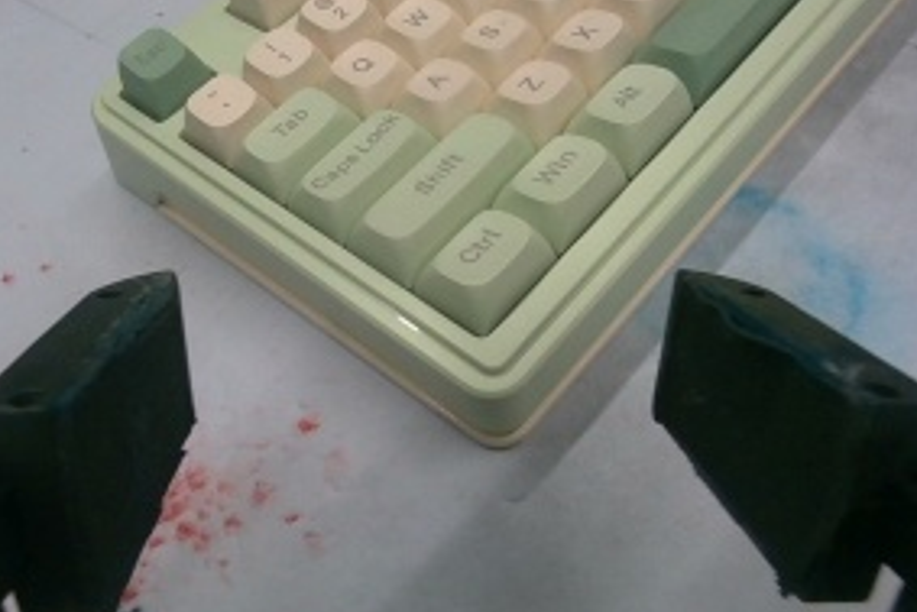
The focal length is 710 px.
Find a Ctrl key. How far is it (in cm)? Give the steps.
Position in the image: (487, 270)
Edges: (447, 312), (525, 225)
Size in the image = √((525 - 447)² + (312 - 225)²) = 117 px
True size ≈ 2.2 cm
Depth = focal length × true size / size in the image = 710 × 2.2 / 117 = 13.4 cm
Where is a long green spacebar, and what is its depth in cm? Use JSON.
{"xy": [730, 14], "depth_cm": 14.9}
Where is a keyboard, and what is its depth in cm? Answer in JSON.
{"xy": [452, 147], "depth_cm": 14.5}
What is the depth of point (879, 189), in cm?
15.1
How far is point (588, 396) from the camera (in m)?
0.143
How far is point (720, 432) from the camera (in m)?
0.095
